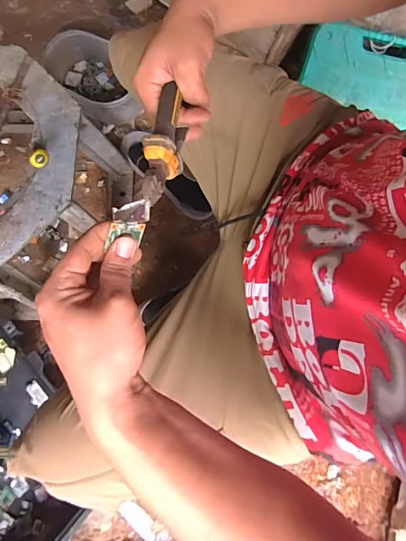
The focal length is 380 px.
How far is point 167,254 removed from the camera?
0.92 meters

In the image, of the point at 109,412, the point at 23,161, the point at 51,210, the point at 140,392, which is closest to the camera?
the point at 109,412

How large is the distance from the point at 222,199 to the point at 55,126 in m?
0.31

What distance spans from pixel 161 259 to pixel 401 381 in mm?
699

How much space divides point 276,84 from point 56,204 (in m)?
0.35

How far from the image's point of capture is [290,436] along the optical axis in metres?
0.46

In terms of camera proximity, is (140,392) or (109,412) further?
(140,392)

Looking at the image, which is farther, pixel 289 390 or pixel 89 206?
pixel 89 206

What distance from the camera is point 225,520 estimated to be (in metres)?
0.28

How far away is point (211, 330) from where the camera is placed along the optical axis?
0.45 meters

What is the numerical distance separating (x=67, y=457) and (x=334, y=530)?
268mm

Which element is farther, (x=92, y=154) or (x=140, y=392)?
(x=92, y=154)

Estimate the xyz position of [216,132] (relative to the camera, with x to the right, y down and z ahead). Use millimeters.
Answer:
(15, -176, 452)

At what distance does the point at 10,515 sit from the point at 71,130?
71.2 centimetres

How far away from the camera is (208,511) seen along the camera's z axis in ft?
0.90

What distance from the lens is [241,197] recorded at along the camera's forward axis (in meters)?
0.45

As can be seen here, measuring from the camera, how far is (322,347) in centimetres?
32.2

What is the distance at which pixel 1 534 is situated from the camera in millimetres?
793

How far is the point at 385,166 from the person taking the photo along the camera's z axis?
29.3cm

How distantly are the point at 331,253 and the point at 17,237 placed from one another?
0.43 metres

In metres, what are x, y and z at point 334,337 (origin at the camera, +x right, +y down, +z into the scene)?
(0.092, 0.041, 0.307)

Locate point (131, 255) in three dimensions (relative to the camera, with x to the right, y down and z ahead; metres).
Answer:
(-0.056, -0.016, 0.295)

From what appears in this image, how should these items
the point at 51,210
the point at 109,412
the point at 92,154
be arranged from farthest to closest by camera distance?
the point at 92,154 → the point at 51,210 → the point at 109,412
